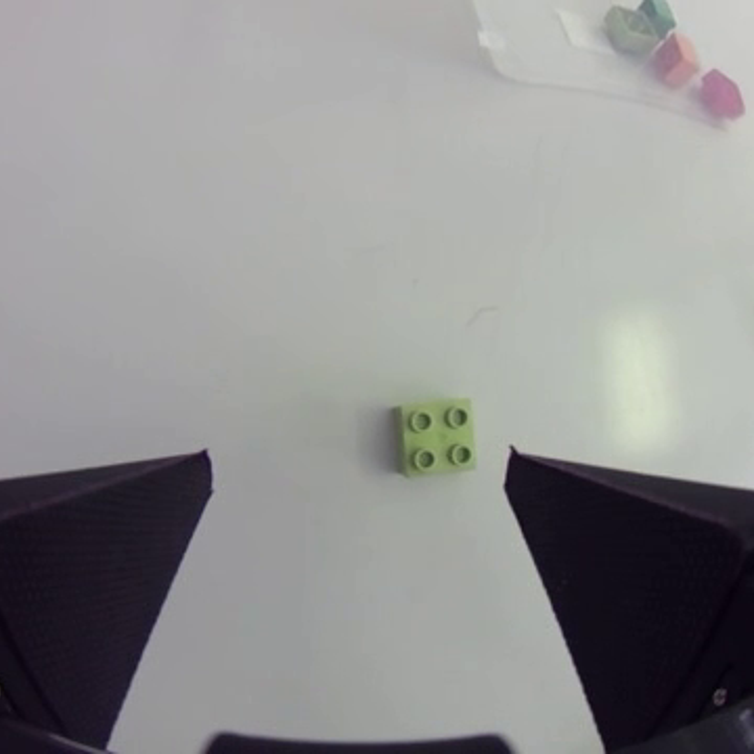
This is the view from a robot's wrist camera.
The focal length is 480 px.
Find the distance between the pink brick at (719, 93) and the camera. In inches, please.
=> 9.9
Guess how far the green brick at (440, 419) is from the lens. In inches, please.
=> 7.8
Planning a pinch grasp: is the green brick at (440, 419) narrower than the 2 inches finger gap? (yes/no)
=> yes
